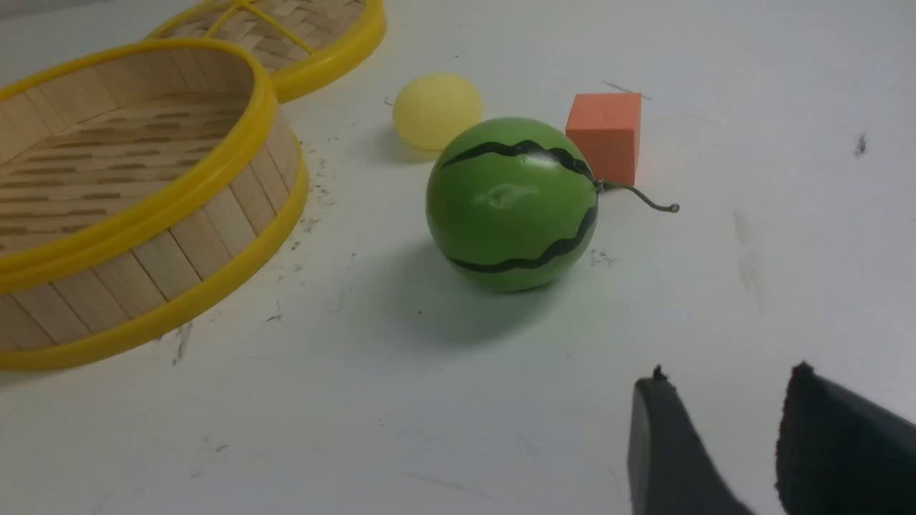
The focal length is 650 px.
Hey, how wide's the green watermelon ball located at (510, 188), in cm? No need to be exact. Roughly 7 cm
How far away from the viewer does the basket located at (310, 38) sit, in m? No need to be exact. Roughly 0.50 m
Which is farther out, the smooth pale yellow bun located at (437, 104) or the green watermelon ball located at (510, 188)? The smooth pale yellow bun
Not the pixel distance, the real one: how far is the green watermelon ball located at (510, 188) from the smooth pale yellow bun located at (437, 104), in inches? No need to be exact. Roughly 6 in
